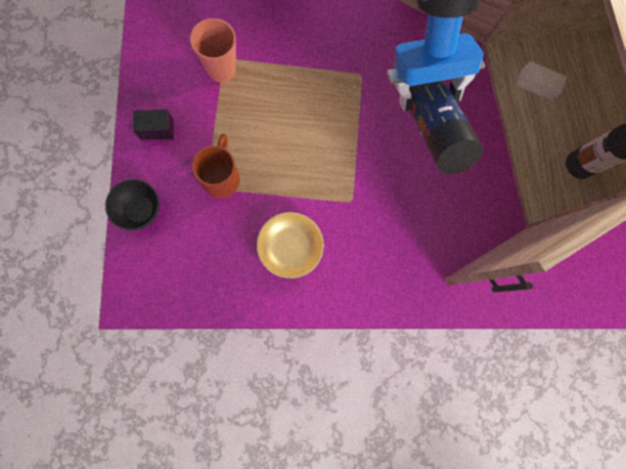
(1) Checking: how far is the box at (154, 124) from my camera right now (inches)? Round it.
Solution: about 32 inches
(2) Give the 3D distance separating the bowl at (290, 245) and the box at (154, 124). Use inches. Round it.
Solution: about 13 inches
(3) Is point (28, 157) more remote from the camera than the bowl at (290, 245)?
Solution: yep
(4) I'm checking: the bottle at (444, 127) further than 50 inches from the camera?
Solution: nope
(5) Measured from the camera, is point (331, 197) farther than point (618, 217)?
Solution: yep
